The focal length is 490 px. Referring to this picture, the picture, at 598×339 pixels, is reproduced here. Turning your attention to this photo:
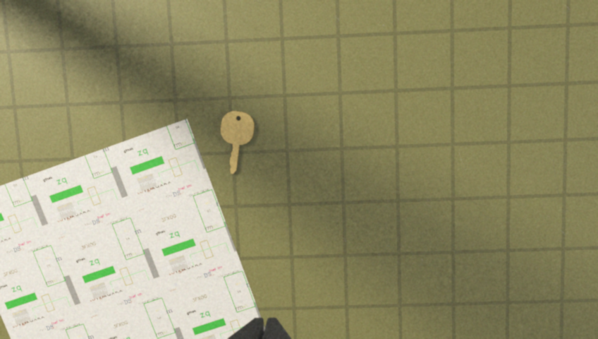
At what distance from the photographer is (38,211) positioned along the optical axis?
16.12 inches

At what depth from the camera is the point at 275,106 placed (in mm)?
393

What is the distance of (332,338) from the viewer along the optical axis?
0.414 metres

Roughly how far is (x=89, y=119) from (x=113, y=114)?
0.067 feet

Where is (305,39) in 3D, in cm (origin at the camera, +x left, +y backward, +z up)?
(-0.5, -38.6, 10.1)

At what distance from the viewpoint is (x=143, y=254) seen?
0.411 meters

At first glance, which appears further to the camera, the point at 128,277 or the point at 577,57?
the point at 128,277

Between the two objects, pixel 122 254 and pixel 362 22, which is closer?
pixel 362 22

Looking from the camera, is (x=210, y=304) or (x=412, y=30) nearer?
(x=412, y=30)

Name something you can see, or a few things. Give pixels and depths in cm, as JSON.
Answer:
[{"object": "key", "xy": [237, 133], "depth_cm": 39.3}]

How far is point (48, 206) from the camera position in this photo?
409 mm

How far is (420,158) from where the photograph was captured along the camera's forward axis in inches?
15.51

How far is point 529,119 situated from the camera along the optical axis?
1.271 feet

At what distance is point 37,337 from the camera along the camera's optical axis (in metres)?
0.423

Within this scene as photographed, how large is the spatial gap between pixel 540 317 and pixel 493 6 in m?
0.252

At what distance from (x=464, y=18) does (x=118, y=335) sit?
15.05 inches

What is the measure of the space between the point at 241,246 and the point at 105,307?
128mm

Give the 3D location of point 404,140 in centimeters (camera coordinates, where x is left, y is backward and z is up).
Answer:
(-8.4, -39.3, 2.3)
